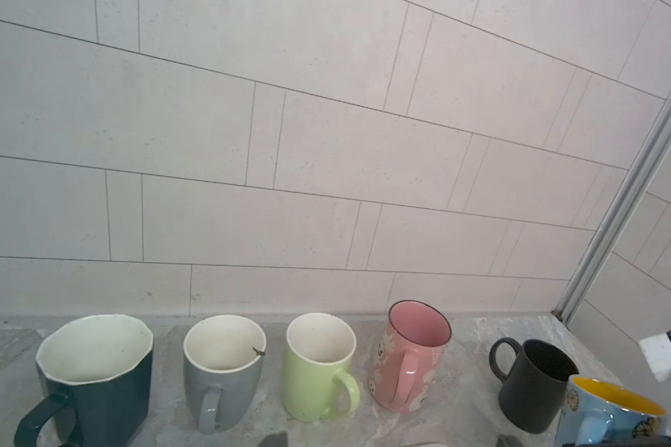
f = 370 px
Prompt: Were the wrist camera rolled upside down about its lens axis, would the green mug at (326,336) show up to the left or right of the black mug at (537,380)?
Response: right

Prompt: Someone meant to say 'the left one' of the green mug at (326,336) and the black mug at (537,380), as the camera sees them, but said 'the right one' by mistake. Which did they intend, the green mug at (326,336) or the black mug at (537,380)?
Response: the green mug

